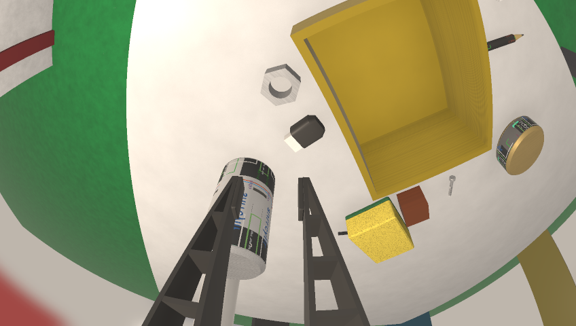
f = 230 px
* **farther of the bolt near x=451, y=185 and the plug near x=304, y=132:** The bolt.
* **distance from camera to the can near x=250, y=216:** 0.200 m.
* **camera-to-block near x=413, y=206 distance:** 0.266 m.
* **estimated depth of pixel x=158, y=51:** 0.187 m.
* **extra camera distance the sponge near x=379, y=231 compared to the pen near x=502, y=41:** 0.139 m.
